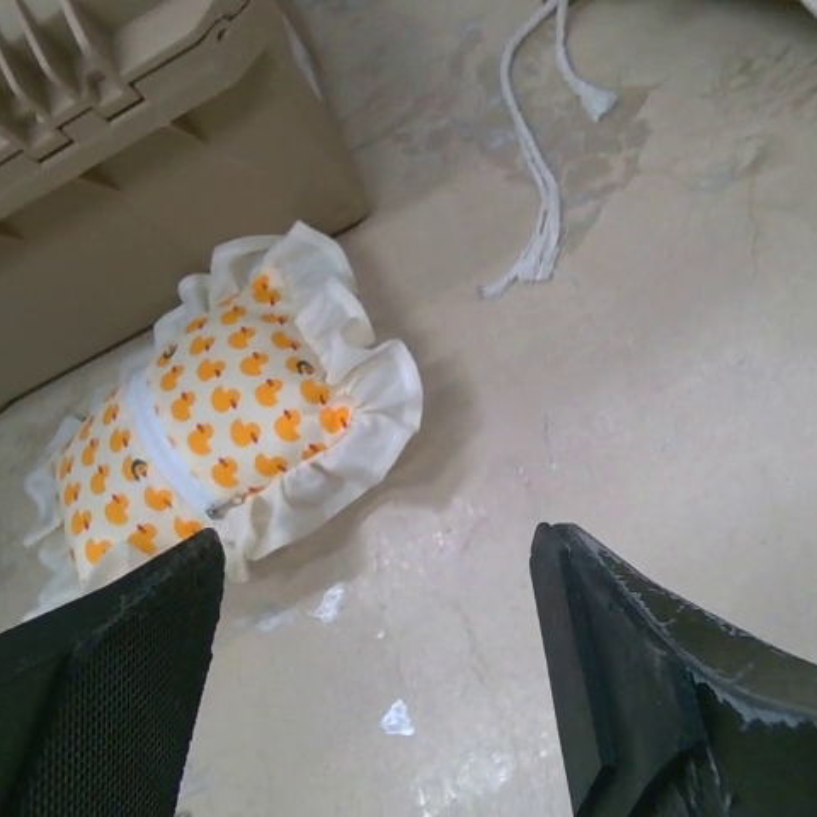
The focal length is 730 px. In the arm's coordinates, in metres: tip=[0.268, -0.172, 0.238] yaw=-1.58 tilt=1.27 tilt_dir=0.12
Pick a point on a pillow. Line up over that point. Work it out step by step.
Pillow: pixel (210, 419)
Where the gripper would land: (588, 644)
Gap right in the picture ~ -0.176 m
Gap up in the picture ~ 0.112 m
Picture right, in the arm's axes = (cos(yaw), sin(yaw)) = (cos(-1.58), sin(-1.58)) = (-0.009, -1.000)
Picture up, in the arm's axes = (-sin(yaw), cos(yaw)) = (1.000, -0.009)
Move = gap right * picture right + gap up * picture up = -0.176 * (-0.009, -1.000) + 0.112 * (1.000, -0.009) = (0.114, 0.175) m
Target = tip + move = (0.268, -0.172) + (0.114, 0.175) = (0.382, 0.003) m
Length of the move = sqrt(0.114**2 + 0.175**2) = 0.209 m
Lined up already (within 0.02 m)? 0.209 >= 0.02, so no
